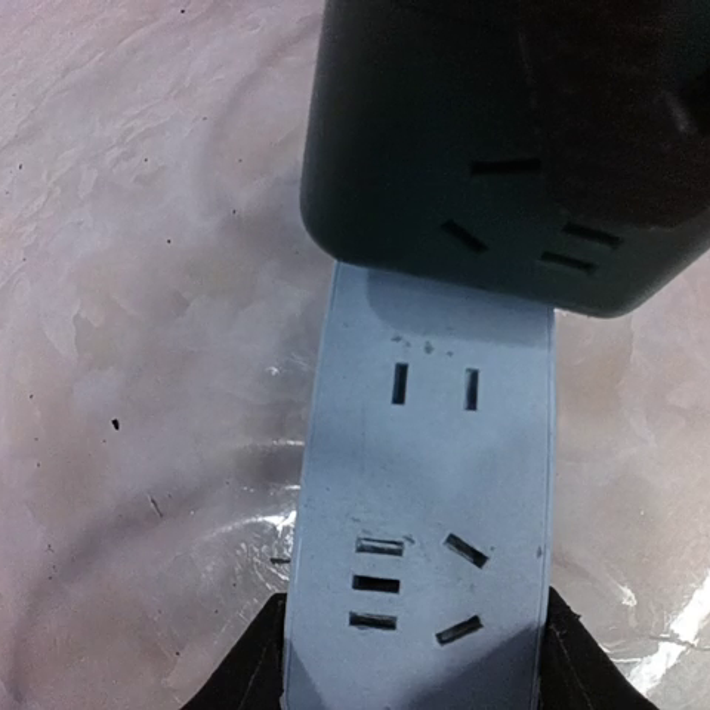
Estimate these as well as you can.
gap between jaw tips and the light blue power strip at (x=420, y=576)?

2.0 centimetres.

